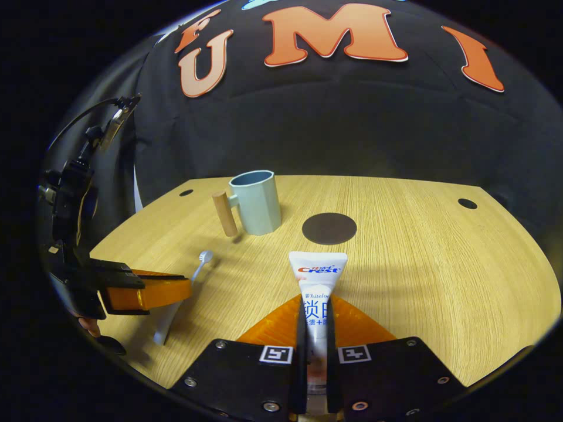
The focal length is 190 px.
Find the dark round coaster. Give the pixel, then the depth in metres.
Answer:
(329,228), 0.283 metres

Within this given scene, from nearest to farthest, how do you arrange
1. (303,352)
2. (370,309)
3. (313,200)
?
(303,352), (370,309), (313,200)

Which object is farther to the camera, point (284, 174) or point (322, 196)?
point (284, 174)

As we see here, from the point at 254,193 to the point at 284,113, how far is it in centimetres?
31.6

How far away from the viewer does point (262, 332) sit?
0.289ft

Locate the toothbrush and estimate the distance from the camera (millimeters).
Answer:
(193, 276), 227 millimeters

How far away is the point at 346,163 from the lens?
459 mm

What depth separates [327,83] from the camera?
340mm

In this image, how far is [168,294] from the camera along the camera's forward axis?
151 mm

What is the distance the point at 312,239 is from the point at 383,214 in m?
0.142

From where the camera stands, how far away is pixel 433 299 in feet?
0.434

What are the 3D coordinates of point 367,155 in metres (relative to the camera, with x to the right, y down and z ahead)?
(0.210, -0.163, 0.419)

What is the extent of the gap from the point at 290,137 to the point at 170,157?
496 millimetres

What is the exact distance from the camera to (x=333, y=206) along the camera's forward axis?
344mm

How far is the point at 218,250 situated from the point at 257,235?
0.071 meters

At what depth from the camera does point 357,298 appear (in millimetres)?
168

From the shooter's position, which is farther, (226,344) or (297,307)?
(297,307)

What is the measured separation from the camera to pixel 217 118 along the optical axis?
0.512m

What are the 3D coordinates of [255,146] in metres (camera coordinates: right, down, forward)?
(-0.083, -0.215, 0.530)

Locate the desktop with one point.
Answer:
(434, 282)

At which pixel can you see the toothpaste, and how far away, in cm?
(318,279), 14.1 cm

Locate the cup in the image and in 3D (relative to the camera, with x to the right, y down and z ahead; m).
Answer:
(255, 202), at (-0.037, -0.014, 0.268)
